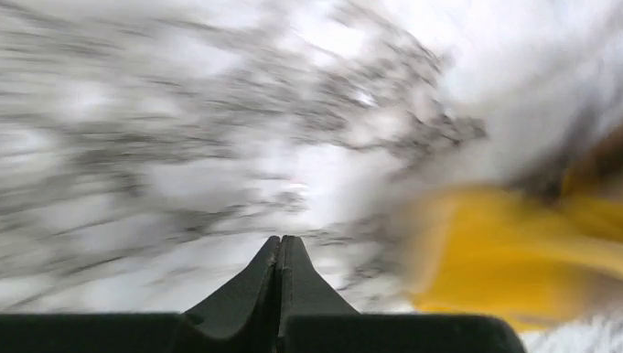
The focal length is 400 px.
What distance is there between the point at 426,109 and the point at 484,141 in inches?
2.02

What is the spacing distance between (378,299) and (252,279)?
0.144m

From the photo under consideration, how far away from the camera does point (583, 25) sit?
24.4cm

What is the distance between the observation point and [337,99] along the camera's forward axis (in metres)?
0.176

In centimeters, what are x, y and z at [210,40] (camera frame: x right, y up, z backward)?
(-3.6, 4.9, -14.4)

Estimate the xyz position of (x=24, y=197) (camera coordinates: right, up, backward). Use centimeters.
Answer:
(-9.6, -0.7, -12.8)

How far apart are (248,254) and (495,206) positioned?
0.501ft

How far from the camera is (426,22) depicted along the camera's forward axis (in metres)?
0.188

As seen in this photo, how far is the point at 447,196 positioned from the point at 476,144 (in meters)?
0.033

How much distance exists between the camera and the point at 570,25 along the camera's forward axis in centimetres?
23.8

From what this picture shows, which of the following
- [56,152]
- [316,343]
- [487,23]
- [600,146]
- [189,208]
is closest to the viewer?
[316,343]

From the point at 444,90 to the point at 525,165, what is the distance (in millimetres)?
93

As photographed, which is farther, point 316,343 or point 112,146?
point 112,146

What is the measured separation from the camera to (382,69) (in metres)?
0.183

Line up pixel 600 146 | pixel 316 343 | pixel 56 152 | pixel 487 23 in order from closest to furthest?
pixel 316 343 → pixel 56 152 → pixel 487 23 → pixel 600 146

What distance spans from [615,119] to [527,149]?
95 millimetres

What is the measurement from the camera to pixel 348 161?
188 millimetres

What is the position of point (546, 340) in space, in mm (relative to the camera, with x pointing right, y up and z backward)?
(205, -143, -341)

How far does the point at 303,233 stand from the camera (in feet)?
0.611

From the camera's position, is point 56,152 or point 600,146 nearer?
point 56,152

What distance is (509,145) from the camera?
9.53 inches

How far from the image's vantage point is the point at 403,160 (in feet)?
0.670

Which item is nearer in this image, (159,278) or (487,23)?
(159,278)
